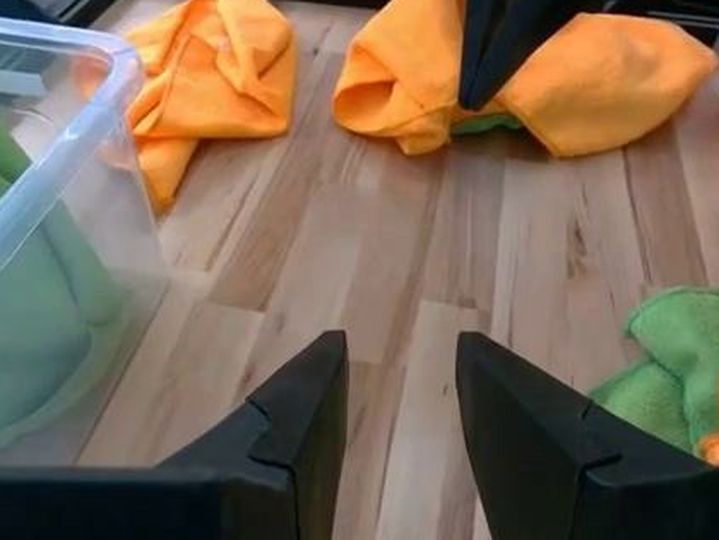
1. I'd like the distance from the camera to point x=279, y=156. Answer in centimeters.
Approximately 42.2 cm.
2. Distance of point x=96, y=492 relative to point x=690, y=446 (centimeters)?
Approximately 31.2 cm.
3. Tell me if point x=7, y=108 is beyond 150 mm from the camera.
Yes.
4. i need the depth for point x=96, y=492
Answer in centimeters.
Approximately 3.5 cm.
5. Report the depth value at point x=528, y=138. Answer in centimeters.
Approximately 43.6 cm.
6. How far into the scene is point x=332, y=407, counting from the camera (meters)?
Approximately 0.080 m.
